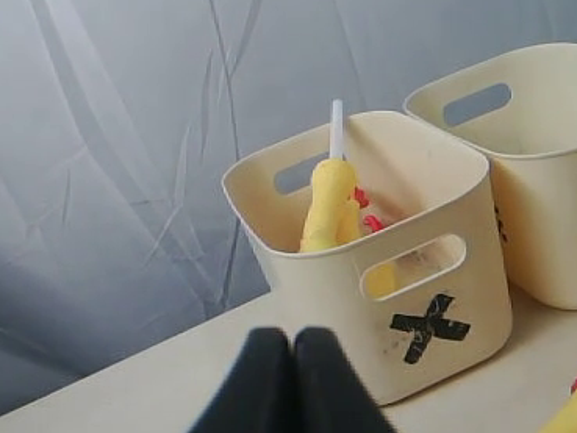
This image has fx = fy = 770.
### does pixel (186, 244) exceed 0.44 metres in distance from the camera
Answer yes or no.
yes

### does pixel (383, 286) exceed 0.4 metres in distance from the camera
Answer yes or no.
yes

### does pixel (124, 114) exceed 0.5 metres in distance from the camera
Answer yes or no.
yes

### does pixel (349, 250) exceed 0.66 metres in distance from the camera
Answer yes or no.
no

